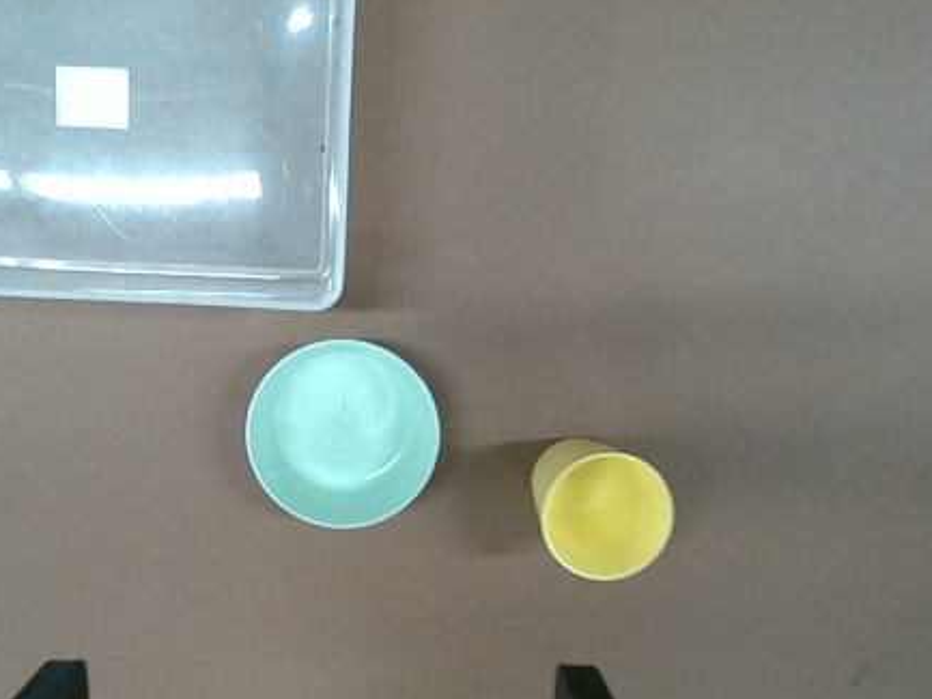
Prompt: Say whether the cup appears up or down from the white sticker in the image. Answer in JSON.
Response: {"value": "down"}

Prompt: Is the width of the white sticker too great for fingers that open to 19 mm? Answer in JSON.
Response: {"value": true}

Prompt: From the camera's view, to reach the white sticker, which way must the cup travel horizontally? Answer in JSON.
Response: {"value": "left"}

